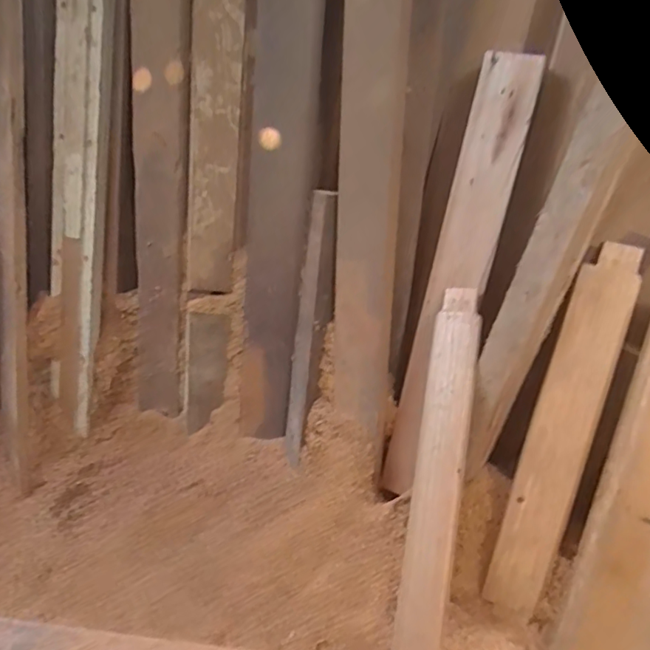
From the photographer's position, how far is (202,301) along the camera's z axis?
1218 millimetres

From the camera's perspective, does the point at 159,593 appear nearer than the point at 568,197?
No

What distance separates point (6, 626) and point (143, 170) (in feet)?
3.01

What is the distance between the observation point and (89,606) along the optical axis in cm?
113.9

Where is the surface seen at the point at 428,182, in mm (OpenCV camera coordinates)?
(223, -307, 1150)

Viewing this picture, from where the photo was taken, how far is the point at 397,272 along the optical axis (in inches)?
44.21

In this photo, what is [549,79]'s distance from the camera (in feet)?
3.33

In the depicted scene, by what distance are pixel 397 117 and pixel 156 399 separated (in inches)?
33.62

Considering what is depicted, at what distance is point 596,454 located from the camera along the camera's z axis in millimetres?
952

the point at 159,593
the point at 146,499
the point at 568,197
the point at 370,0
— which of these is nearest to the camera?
the point at 568,197

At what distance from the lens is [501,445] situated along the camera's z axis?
3.853 feet

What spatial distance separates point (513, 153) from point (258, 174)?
20.41 inches

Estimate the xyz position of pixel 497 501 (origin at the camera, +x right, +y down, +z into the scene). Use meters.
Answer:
(0.349, 0.356, 1.083)

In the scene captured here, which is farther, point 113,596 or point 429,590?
point 113,596

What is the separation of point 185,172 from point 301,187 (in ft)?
0.83

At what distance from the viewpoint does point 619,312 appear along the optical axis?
95.4 centimetres

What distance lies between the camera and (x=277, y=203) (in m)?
1.17

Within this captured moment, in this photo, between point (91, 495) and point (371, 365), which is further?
point (91, 495)

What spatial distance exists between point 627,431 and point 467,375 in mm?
280

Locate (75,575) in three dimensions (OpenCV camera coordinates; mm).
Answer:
(-555, 558, 1193)

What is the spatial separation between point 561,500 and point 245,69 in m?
1.04

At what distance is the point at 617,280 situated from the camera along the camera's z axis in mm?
964

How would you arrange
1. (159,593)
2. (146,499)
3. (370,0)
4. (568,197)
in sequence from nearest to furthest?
(568,197)
(370,0)
(159,593)
(146,499)
